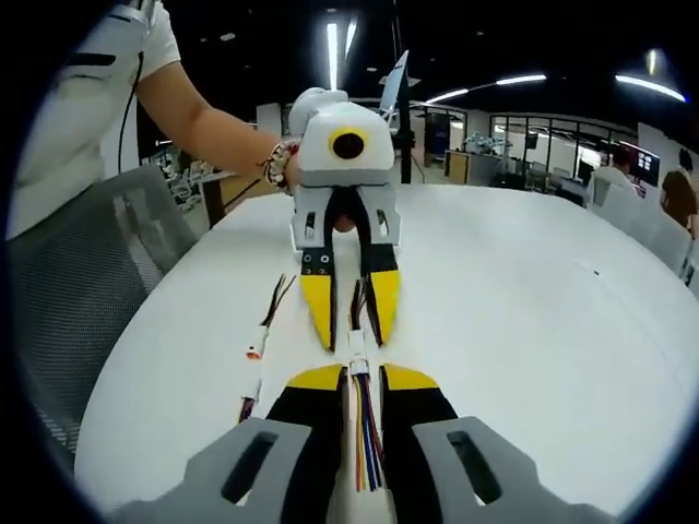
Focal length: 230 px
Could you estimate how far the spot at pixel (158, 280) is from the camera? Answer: 22.9 cm
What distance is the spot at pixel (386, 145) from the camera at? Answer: 15.5 cm
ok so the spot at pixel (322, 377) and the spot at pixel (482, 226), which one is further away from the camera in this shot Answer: The spot at pixel (482, 226)
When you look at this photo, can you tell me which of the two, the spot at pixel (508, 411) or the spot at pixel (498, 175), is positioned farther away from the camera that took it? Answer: The spot at pixel (498, 175)
